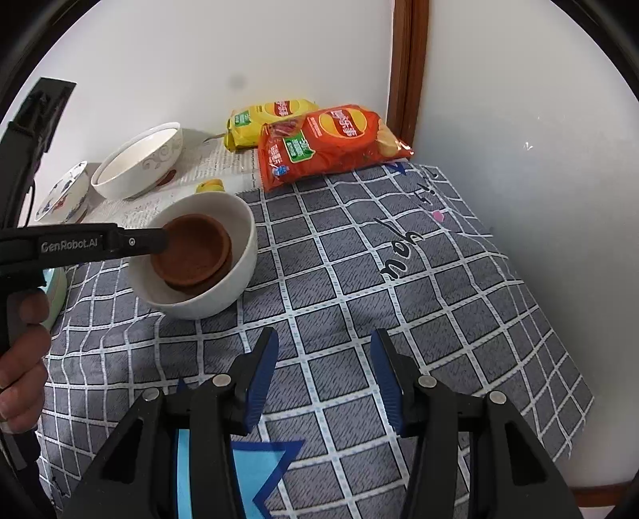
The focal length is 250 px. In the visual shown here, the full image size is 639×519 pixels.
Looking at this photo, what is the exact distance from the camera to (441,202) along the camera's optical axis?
0.276 m

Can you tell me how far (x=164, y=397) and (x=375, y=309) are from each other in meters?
0.166

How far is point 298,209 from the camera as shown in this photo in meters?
0.276

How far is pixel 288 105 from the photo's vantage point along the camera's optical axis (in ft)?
1.179

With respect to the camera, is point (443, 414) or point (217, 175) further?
point (217, 175)

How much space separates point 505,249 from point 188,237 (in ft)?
1.412

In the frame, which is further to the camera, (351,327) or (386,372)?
(351,327)

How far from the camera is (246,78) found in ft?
1.150

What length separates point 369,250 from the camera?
227mm

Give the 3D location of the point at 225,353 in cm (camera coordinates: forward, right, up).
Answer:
(18.2, -8.1, -6.6)

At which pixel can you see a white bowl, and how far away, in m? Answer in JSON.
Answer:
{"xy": [236, 276], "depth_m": 0.165}

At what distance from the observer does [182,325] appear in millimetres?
192

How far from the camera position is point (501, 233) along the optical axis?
12.60 inches

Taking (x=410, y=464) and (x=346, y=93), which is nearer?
(x=410, y=464)

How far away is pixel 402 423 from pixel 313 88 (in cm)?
54.8

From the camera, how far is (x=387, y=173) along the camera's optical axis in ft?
1.012

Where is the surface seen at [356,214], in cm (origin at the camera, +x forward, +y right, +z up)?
(26.5, 3.5, 6.4)

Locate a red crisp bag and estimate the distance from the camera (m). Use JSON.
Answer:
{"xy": [328, 140], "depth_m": 0.275}

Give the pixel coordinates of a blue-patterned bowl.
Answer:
(64,192)

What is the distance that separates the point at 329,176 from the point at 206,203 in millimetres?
162
